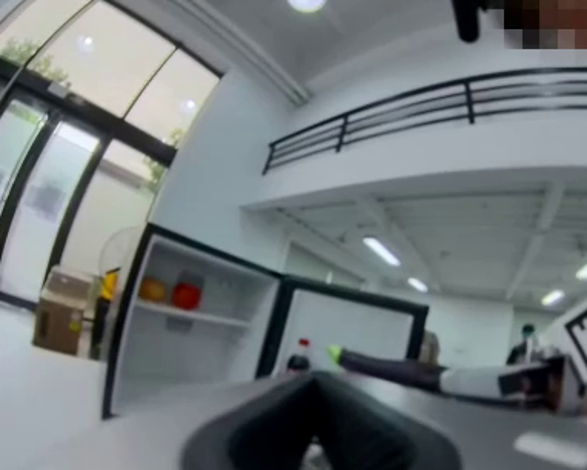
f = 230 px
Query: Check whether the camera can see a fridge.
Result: yes
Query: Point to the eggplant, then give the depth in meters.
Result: 407,367, 0.19 metres
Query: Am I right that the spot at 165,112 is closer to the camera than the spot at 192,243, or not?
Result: no
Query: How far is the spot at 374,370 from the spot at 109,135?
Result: approx. 3.58 metres
